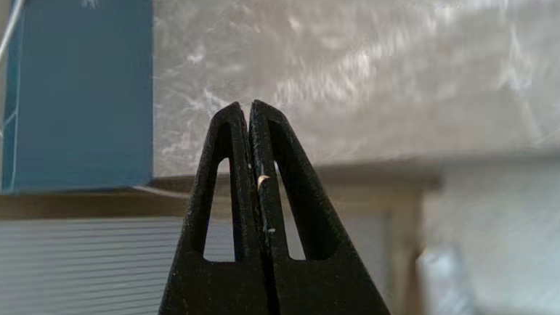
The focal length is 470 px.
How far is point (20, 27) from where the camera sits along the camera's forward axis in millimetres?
527

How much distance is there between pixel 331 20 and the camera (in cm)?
39.4

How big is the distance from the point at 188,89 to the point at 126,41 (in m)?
0.145

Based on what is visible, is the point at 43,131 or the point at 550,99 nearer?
the point at 550,99

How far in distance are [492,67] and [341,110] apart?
115 mm

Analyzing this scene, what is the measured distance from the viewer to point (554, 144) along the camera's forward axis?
0.885 feet

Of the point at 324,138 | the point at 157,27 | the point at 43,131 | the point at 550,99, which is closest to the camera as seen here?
the point at 550,99

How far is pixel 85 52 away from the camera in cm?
58.1

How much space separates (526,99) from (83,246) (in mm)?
695

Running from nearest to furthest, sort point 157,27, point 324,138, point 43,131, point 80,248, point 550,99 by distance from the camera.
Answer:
point 550,99 → point 324,138 → point 43,131 → point 157,27 → point 80,248

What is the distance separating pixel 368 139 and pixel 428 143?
48 millimetres

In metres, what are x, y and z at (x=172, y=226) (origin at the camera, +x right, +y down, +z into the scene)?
(-0.203, 0.128, 0.877)

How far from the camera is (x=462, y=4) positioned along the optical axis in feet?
1.018

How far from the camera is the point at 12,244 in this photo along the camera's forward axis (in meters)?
0.690

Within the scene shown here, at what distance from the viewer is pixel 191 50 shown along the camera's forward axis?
56.2 cm

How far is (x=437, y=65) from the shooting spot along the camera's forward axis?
0.321 meters

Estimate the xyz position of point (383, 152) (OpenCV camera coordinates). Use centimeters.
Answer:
(7.1, -0.4, 35.1)

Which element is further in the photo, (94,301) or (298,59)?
(94,301)

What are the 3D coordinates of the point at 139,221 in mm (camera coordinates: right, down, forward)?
(-254, 113, 831)

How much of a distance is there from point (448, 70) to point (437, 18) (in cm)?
3.7

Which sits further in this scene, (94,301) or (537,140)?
(94,301)

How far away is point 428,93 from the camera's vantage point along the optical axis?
1.066 ft

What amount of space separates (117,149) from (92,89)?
84 millimetres
